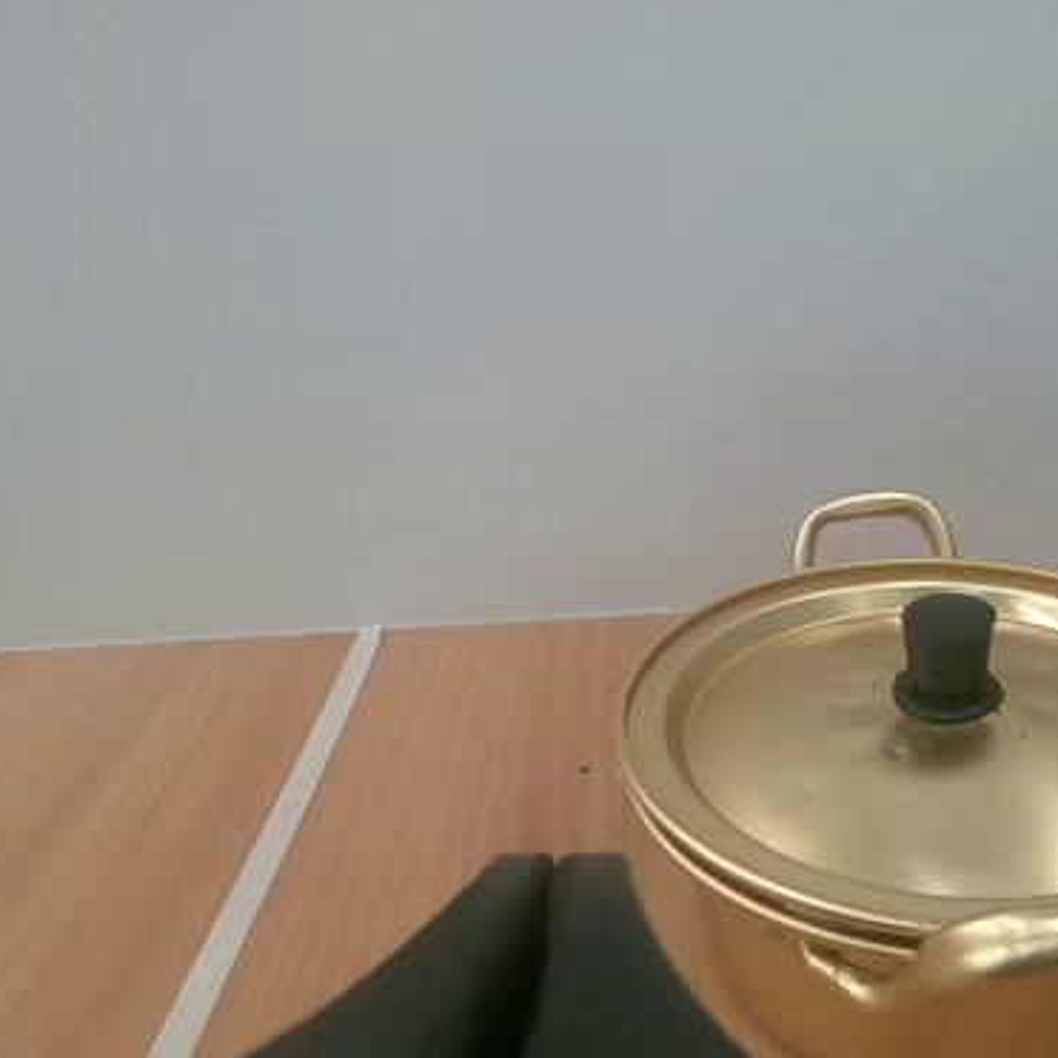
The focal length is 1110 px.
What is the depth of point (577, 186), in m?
0.41
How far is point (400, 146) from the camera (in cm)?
40.7
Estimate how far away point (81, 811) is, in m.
0.40
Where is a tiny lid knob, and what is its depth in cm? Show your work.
Location: (951, 657)
Edge pixels: (948, 594), (948, 725)
Apparent span = 725 - 594 = 131 px
True span ~ 3.3 cm
Distance from the camera = focal length * true span / apparent span = 1110 * 3.3 / 131 = 28.0 cm
